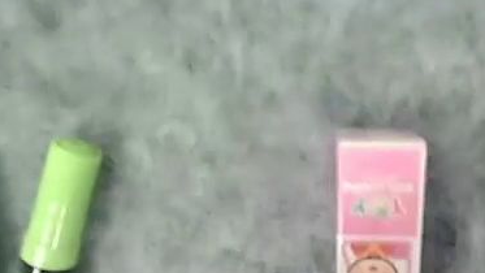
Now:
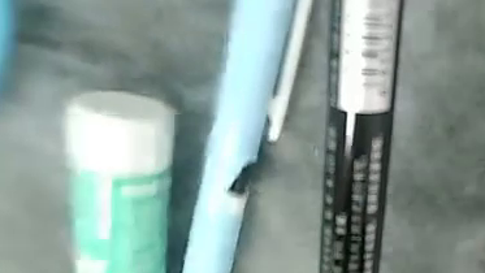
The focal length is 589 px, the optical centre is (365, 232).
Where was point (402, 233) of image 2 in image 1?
out of view
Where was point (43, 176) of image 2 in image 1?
out of view
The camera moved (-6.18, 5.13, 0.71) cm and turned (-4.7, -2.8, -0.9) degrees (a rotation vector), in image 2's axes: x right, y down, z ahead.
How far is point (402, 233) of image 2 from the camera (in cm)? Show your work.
Same point in image 1: out of view, so can't triangulate
Estimated depth: about 14.9 cm
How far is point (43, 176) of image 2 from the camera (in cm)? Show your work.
Same point in image 1: out of view, so can't triangulate
Estimated depth: about 14.6 cm
